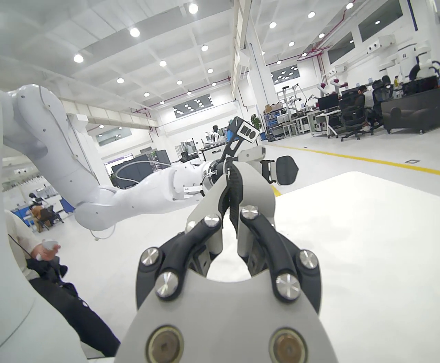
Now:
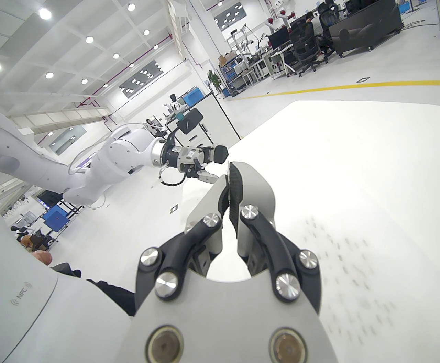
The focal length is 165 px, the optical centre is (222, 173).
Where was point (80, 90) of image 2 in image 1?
[140, 100]
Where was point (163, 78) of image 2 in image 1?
[211, 110]
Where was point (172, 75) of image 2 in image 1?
[220, 109]
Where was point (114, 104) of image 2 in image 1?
[163, 119]
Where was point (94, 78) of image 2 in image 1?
[155, 94]
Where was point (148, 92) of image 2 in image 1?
[195, 118]
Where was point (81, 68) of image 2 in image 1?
[148, 83]
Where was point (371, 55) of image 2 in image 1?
[421, 139]
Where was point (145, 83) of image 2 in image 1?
[195, 109]
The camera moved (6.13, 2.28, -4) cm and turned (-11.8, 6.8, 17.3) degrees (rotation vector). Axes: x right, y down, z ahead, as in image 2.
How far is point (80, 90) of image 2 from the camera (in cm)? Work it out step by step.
Same point in image 1: (140, 100)
Lens distortion: too large to triangulate
Depth by eye ≈ 479.9 cm
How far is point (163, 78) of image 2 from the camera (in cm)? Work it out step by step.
Same point in image 1: (211, 110)
Lens distortion: small
With the camera's turn undone = (211, 110) rotated by (11.8, -6.8, -17.3) degrees = (163, 76)
Disparity in y = 76 - 78 = -2 px, too small to triangulate
Depth by eye ≈ 537.7 cm
